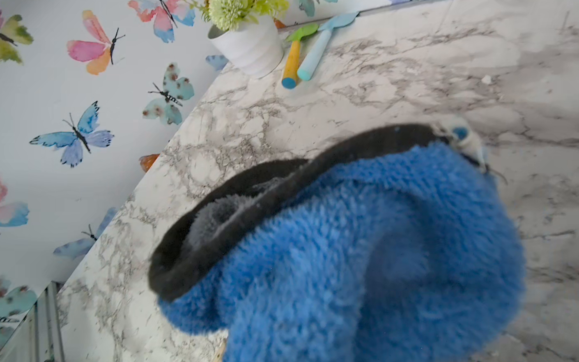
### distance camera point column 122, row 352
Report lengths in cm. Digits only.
38.5

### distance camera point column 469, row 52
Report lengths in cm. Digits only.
31.8

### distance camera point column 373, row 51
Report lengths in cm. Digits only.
41.1

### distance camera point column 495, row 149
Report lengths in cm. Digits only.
25.5

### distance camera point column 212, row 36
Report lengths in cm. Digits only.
50.2

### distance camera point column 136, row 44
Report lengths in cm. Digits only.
60.2

